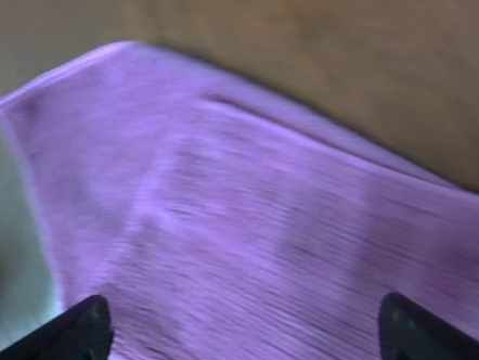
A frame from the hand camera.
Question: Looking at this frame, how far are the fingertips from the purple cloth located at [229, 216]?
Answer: 0.083 m

